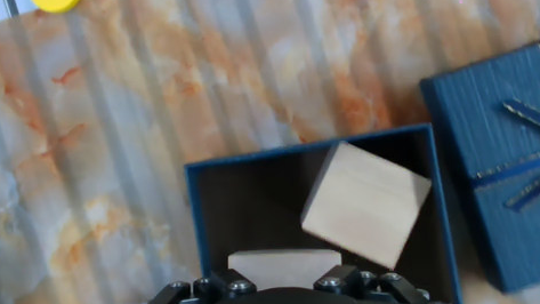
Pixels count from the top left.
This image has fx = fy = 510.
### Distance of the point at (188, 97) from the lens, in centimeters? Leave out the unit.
37.3

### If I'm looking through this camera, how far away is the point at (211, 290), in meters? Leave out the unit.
0.160

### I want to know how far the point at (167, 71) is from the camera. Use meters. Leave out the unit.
0.373

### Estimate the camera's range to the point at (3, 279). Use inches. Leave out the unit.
15.2

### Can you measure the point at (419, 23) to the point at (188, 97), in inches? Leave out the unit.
6.8

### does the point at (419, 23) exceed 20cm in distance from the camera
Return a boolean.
true

